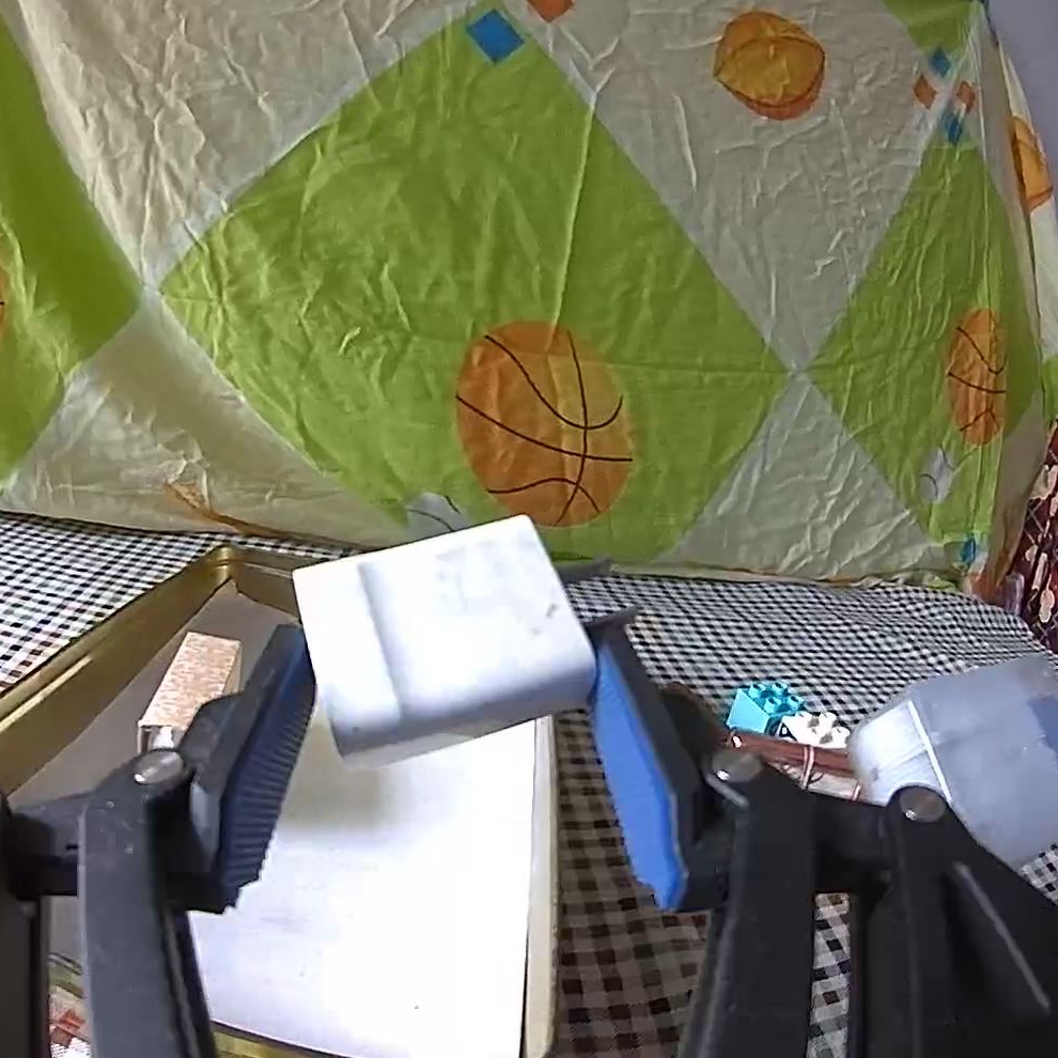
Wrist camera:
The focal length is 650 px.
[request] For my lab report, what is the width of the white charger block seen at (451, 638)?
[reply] 4.6 cm
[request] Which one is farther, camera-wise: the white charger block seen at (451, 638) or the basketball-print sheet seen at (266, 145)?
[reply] the basketball-print sheet
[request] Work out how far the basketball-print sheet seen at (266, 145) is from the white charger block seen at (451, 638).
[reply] 43.4 cm
